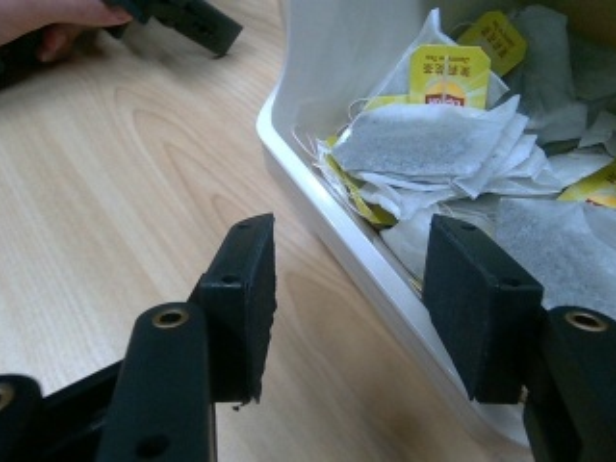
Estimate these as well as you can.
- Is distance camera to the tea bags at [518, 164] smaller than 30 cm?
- yes
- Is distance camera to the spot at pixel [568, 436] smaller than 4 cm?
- no
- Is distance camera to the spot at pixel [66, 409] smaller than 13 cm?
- yes
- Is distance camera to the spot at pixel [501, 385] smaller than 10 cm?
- yes
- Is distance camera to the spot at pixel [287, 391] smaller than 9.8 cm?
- no
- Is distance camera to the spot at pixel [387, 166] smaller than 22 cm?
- yes
